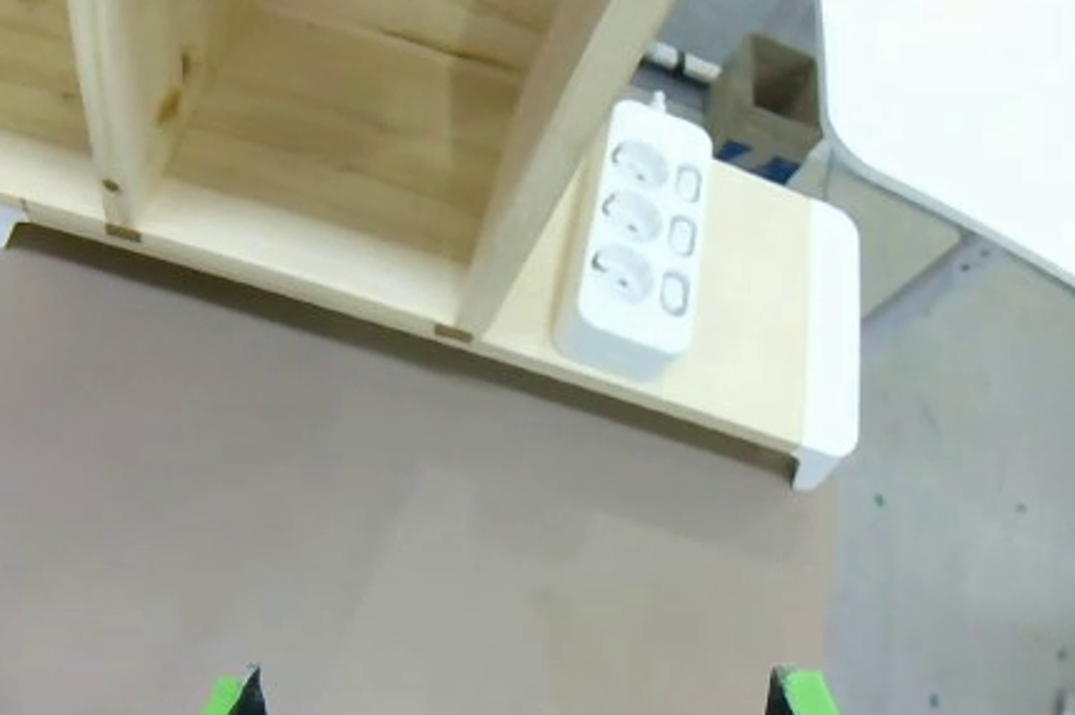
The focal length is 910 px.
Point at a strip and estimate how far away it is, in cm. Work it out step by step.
Location: (641, 236)
Endpoints: (588, 223), (698, 250)
Size in pixels = √((698 − 588)² + (250 − 223)²) = 113 px
Real size ≈ 6.7 cm
Depth = focal length × real size / size in pixels = 910 × 6.7 / 113 = 54.0 cm
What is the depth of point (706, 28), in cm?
178.7
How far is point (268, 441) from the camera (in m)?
0.504
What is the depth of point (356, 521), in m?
0.502
